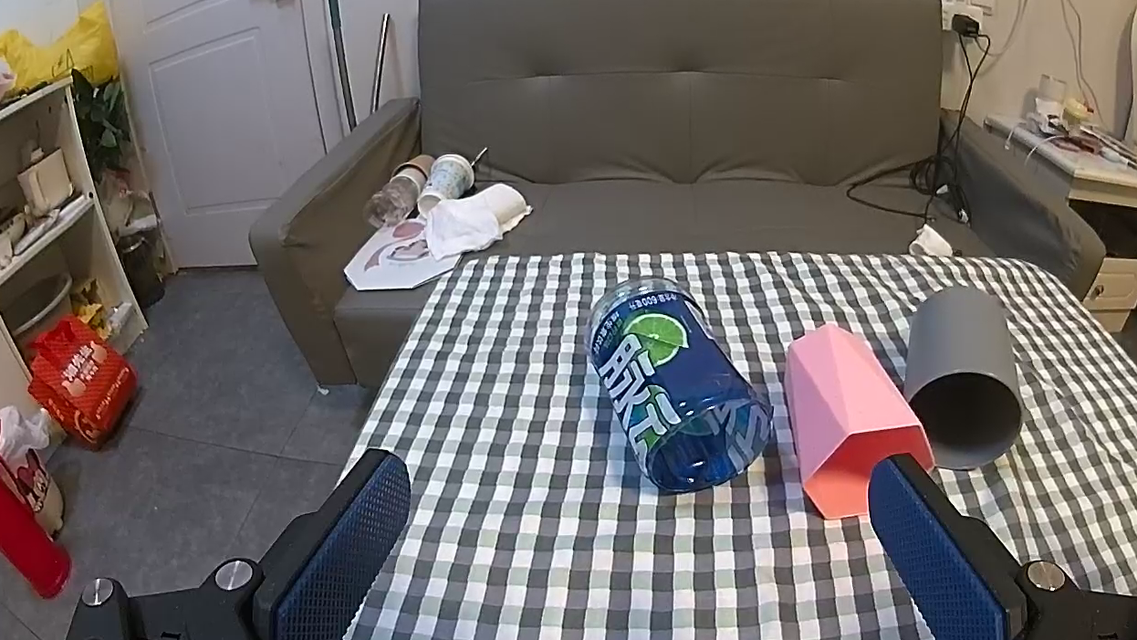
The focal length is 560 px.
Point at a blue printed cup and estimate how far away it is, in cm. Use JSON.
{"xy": [673, 384], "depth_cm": 25.2}
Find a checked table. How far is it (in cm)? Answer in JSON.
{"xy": [568, 585], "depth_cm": 22.6}
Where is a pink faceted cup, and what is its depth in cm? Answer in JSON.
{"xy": [851, 421], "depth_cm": 23.2}
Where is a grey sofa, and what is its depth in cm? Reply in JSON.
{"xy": [678, 156], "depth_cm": 114.3}
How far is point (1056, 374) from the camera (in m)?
0.33
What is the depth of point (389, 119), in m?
1.07
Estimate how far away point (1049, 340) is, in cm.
36.7
